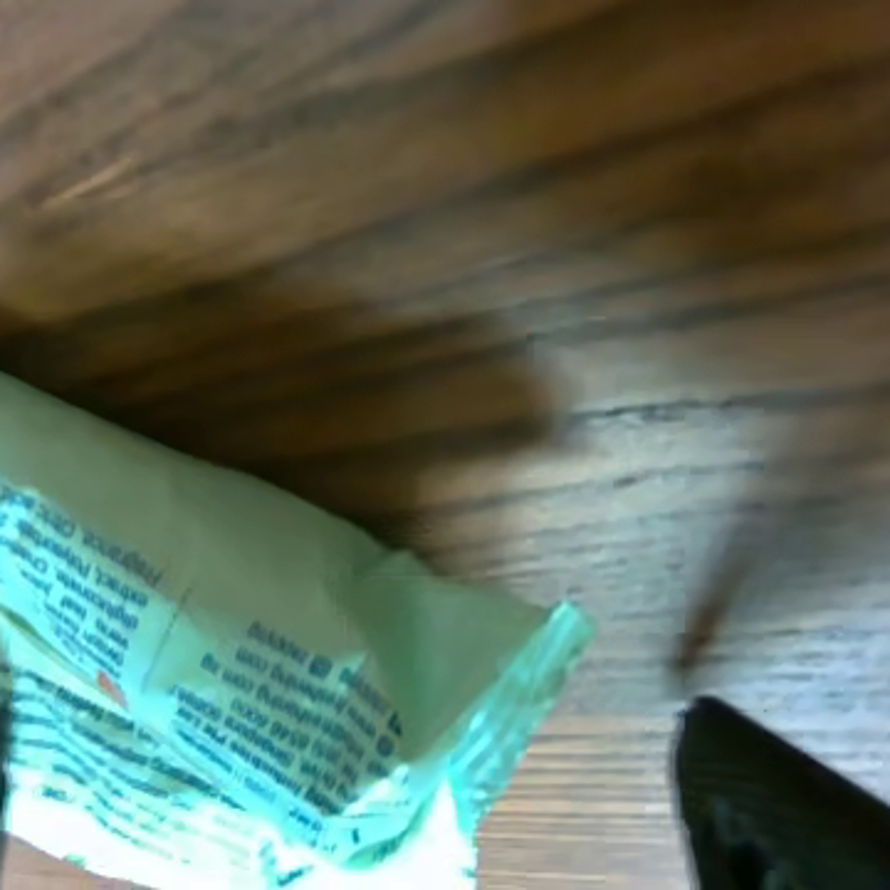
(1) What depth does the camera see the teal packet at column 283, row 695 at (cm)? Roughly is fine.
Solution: About 8 centimeters
